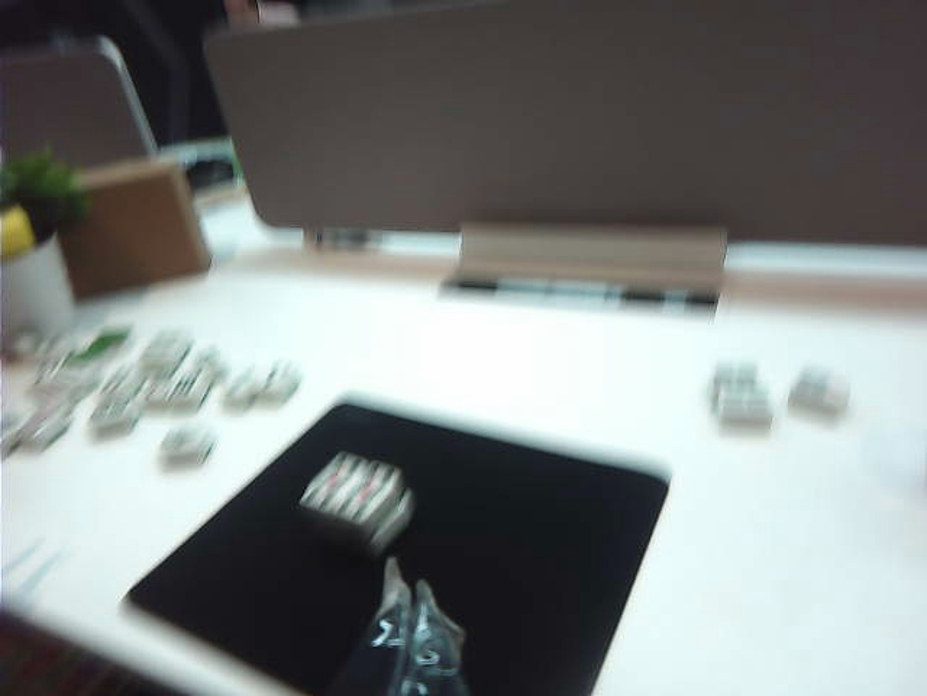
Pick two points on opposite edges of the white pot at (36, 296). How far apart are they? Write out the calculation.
Actual size ≈ 12.2 cm
Edges: (22, 254), (41, 336)
Apparent size = √((41 − 22)² + (336 − 254)²) = 84 px
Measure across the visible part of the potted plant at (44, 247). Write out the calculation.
Actual size ≈ 29.3 cm
Edges: (44, 151), (44, 337)
Apparent size = 337 − 151 = 186 px
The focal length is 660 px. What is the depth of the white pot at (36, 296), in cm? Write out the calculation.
Distance = focal length × actual size ÷ apparent size = 660 × 12.2 ÷ 84 = 95.9 cm
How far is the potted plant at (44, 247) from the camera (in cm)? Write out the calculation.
Distance = focal length × actual size ÷ apparent size = 660 × 29.3 ÷ 186 = 104.0 cm
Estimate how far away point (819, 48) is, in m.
0.69
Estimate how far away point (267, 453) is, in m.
0.67
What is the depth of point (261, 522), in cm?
57.7
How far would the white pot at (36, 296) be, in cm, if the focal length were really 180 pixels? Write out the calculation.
Distance = focal length × actual size ÷ apparent size = 180 × 12.2 ÷ 84 = 26.1 cm
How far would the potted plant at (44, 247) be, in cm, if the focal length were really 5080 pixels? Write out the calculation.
Distance = focal length × actual size ÷ apparent size = 5080 × 29.3 ÷ 186 = 800.2 cm
